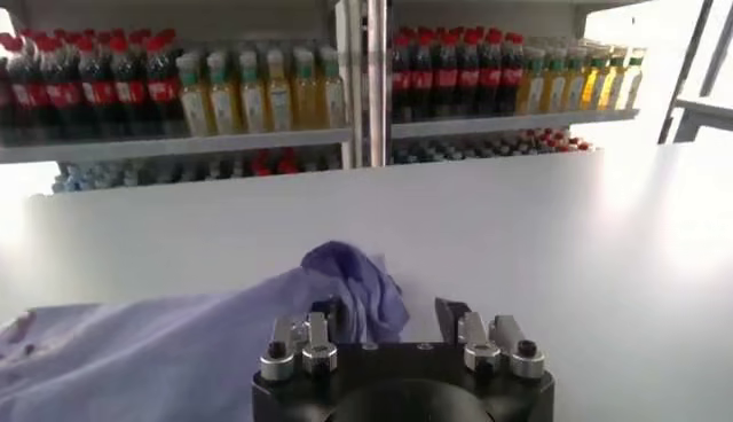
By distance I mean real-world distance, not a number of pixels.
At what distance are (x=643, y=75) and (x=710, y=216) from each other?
1.047 m

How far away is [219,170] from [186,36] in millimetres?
429

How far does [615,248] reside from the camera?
0.367m

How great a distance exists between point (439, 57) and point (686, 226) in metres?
0.814

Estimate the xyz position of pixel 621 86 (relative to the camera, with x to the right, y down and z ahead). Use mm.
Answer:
(831, -424, 1219)

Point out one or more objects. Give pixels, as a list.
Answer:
- shirt (355, 281)

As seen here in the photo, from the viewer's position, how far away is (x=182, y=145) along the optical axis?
96.1 centimetres

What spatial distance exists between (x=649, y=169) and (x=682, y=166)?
0.059 metres

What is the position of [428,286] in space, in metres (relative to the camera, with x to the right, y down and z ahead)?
(0.052, 0.057, 0.315)

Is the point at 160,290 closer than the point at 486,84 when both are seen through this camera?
Yes

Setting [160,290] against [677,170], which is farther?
[677,170]

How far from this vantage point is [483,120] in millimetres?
1133

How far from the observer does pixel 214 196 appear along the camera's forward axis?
1.536 feet

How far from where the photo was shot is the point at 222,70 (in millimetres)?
949

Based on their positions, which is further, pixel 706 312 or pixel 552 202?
pixel 552 202

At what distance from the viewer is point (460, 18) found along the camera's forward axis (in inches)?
52.71

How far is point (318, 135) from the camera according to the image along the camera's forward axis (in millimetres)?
1030

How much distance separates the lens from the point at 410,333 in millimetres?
271
